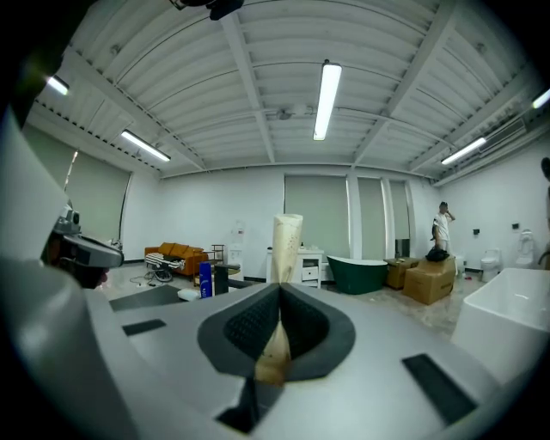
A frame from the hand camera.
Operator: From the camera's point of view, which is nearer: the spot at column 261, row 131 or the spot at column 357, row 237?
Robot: The spot at column 261, row 131 is nearer the lens.
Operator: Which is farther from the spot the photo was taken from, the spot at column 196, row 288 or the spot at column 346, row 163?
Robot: the spot at column 346, row 163
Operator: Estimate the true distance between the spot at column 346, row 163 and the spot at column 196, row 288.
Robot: Around 4.24 m, point to point.
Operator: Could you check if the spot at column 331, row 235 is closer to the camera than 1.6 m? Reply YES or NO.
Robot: NO
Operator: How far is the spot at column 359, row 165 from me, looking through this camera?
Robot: Depth: 2.75 m.
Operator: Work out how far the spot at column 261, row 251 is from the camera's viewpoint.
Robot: Somewhere near 2.88 m.
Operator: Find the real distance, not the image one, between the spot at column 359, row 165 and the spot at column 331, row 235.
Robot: Roughly 1.88 m in a straight line.
